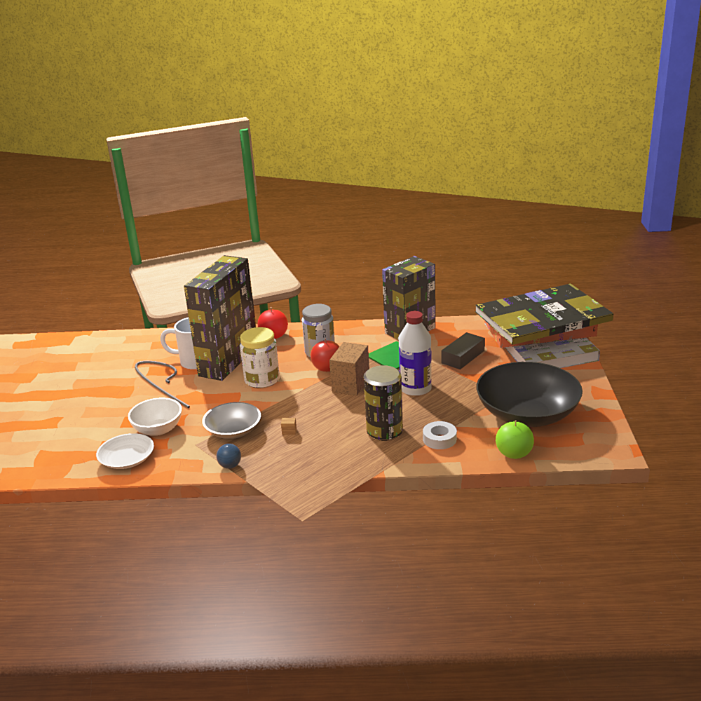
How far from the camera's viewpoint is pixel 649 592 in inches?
80.80

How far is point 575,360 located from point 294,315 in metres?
1.004

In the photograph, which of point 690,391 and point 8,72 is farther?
point 8,72

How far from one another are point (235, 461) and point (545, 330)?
0.666 metres

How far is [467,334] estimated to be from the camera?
1.844 meters

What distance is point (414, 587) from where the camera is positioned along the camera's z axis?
210.8 cm

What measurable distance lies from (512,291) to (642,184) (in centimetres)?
105.3

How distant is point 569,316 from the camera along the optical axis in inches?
70.56

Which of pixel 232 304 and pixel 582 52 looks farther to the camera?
pixel 582 52

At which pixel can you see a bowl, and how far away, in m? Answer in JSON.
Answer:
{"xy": [231, 420], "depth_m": 1.657}

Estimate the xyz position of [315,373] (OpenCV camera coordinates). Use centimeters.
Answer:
(-7.0, 4.8, 179.7)

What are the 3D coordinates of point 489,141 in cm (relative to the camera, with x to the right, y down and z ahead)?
(66.7, -99.9, 424.9)

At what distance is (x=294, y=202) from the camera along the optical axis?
14.698 feet

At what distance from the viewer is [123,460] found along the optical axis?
156.4 centimetres

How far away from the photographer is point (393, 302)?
1867 millimetres

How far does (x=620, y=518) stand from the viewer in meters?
2.280

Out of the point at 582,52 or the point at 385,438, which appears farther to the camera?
the point at 582,52

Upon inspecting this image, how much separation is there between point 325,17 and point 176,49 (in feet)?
2.985

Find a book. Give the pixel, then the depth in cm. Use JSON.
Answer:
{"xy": [542, 313], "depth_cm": 180.9}
